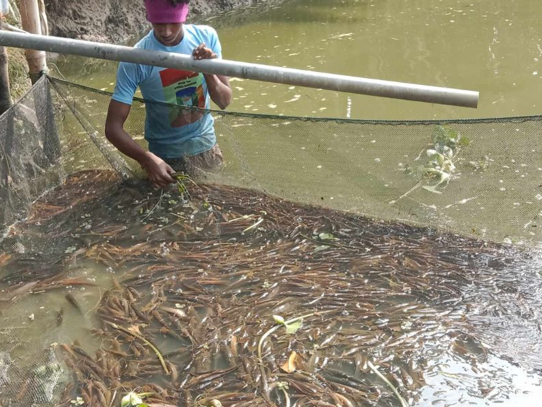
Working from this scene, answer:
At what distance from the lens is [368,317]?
2713mm

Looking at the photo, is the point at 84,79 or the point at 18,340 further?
the point at 84,79

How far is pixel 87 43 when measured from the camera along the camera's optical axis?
3131 millimetres

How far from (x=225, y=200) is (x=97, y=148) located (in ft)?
2.79

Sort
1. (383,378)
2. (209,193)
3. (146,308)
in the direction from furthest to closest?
(209,193) > (146,308) > (383,378)

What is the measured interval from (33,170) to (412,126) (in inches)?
82.3

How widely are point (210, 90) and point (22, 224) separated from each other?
1.26 meters

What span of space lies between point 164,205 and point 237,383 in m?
1.41

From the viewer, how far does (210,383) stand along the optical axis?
241 centimetres

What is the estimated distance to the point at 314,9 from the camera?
9.94 m

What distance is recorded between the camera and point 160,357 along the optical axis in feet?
8.34

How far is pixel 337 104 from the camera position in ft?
19.5

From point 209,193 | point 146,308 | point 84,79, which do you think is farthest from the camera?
point 84,79

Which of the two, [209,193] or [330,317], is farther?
[209,193]

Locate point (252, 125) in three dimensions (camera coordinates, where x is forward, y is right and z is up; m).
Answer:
(3.34, -0.10, 0.41)

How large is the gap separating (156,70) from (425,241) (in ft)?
5.51

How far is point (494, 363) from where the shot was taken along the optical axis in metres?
2.46

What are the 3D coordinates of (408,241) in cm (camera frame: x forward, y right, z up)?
(318, 68, -19)

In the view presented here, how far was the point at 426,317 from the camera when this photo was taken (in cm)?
269

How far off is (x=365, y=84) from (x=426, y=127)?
1.60 ft

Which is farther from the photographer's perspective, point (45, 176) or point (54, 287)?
point (45, 176)

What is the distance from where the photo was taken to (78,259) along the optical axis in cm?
324

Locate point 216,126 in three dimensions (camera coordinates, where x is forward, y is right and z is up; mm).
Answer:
(3462, -295, 415)
